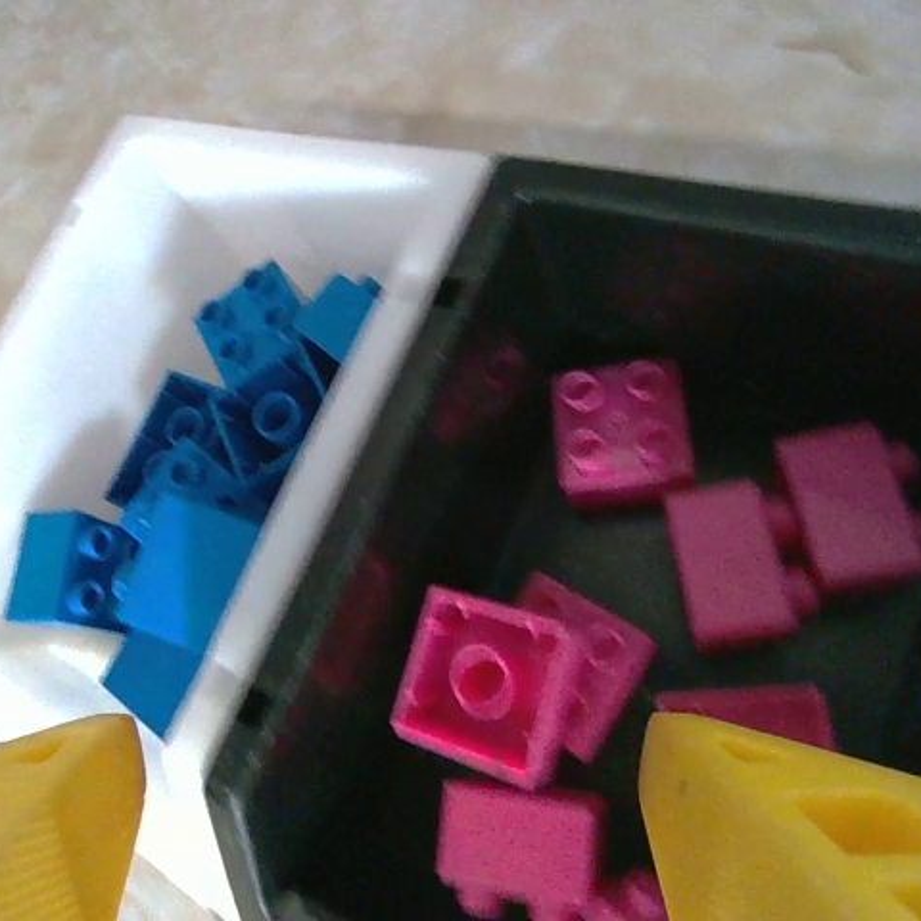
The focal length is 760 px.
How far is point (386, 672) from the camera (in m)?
0.163
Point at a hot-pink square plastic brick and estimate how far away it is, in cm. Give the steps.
Position in the image: (492, 666)
Edge pixels: (406, 664), (567, 711)
Size in the image = √((567 − 406)² + (711 − 664)²) = 168 px
True size ≈ 3.5 cm
Distance from the camera = focal length × true size / size in the image = 760 × 3.5 / 168 = 15.8 cm
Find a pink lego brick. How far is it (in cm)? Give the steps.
Position in the image: (620, 413)
Edge pixels: (610, 367), (631, 501)
Size in the image = √((631 − 610)² + (501 − 367)²) = 136 px
True size ≈ 3.4 cm
Distance from the camera = focal length × true size / size in the image = 760 × 3.4 / 136 = 19.0 cm
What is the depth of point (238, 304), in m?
0.226
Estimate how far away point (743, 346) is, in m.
0.167
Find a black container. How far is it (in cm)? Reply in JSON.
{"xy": [802, 311], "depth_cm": 14.6}
